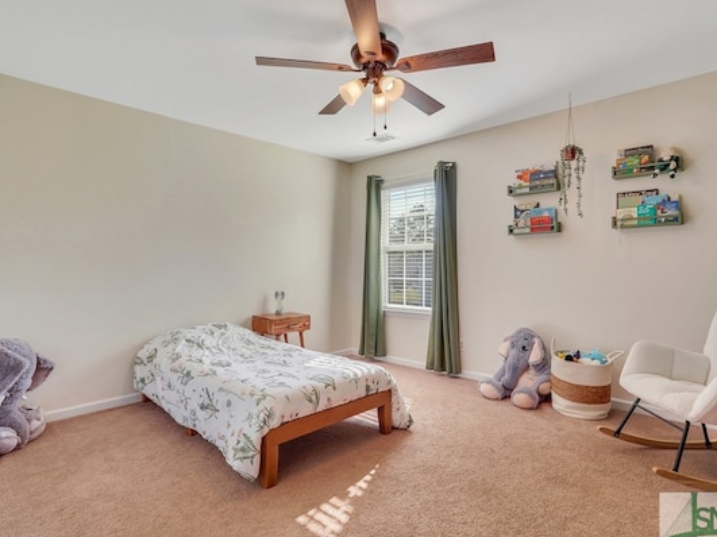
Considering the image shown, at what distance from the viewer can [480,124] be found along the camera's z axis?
3593 mm

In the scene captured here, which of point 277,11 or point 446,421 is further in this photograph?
point 446,421

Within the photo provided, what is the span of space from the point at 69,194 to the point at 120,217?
0.37 m

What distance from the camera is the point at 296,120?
3465 mm

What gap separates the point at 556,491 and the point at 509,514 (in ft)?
1.15

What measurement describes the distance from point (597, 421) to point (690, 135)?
2.18 meters

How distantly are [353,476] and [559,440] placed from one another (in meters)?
1.40

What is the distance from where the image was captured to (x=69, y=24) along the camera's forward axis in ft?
6.96

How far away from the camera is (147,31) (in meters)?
2.17

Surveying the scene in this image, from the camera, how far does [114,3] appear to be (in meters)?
1.94

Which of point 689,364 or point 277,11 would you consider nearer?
point 277,11

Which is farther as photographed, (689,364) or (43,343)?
(43,343)

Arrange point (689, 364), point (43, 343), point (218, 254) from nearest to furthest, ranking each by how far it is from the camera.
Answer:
1. point (689, 364)
2. point (43, 343)
3. point (218, 254)

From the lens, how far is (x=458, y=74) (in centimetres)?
260

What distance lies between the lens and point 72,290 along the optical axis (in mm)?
2955

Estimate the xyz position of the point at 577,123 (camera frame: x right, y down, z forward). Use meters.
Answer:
(1.86, -1.23, 3.16)

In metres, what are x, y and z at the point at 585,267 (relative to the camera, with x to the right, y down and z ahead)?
(1.90, -0.01, 3.14)

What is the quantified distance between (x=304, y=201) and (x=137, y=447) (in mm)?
2895

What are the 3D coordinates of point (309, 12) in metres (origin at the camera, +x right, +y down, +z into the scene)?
(-0.26, -1.36, 2.00)

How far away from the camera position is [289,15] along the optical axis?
2.02m

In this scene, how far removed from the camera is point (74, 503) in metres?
1.87

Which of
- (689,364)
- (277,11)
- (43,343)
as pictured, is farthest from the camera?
(43,343)

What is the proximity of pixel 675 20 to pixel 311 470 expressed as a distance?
10.5 ft
